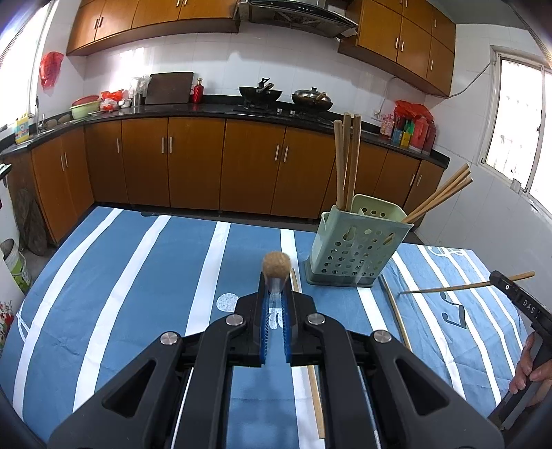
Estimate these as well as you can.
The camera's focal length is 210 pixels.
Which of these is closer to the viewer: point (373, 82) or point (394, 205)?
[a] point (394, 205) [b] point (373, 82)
a

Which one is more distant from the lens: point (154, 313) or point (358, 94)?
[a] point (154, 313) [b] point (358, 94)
b

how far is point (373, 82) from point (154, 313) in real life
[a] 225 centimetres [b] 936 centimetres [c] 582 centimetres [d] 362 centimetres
a

